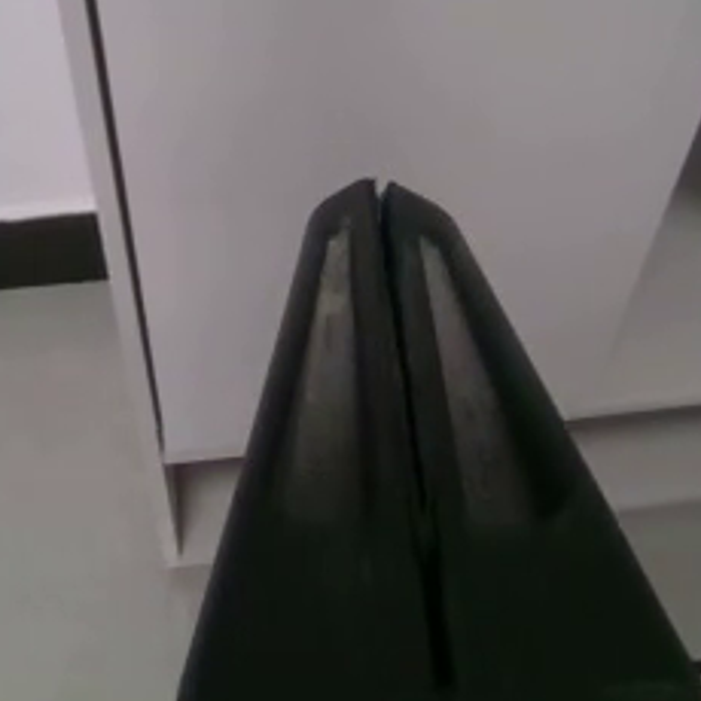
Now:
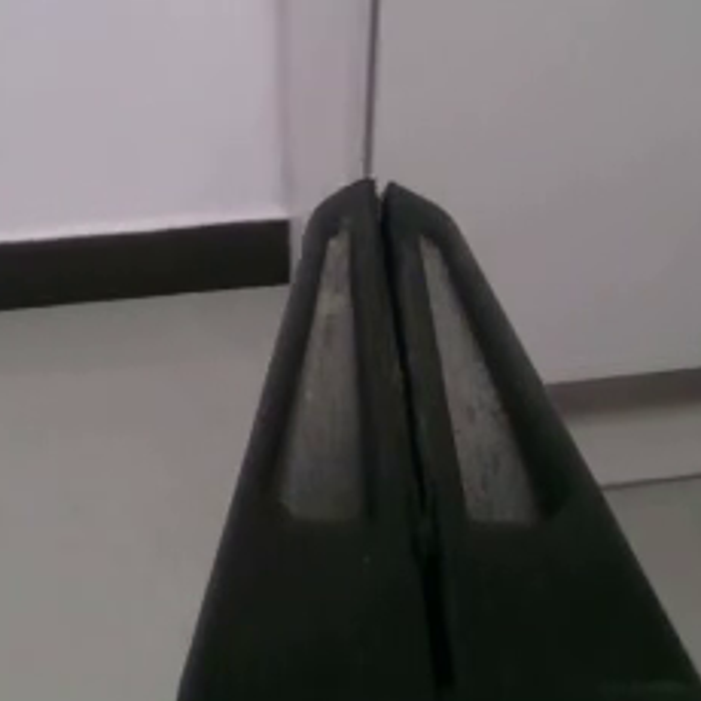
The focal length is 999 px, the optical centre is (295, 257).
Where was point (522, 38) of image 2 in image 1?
[267, 72]
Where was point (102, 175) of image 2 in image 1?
out of view
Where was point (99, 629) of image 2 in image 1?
out of view
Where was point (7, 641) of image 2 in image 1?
out of view
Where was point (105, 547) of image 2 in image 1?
out of view
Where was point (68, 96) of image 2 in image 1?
out of view
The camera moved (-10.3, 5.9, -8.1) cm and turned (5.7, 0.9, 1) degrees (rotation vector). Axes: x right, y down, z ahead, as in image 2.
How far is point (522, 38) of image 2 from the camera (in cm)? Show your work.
Match in image 1: (267, 72)
Lens distortion: small
With the camera's turn undone = (267, 72) rotated by (-5.7, -0.9, -1) degrees = (249, 174)
Parallax in x = 249 - 522 = -273 px
Pixels from centre = 249 - 295 = -46 px
Depth = (focal length * move right - pixels from centre * move ahead) / parallax = (999 * (-10.3) - (-46) * (-8.1)) / (-273) = (-10289.7 - 372.6) / (-273) = -10662.3 / (-273) = 39.1 cm
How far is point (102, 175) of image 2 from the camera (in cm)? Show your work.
Match in image 1: out of view, so can't triangulate
Depth by eye ≈ 65.1 cm
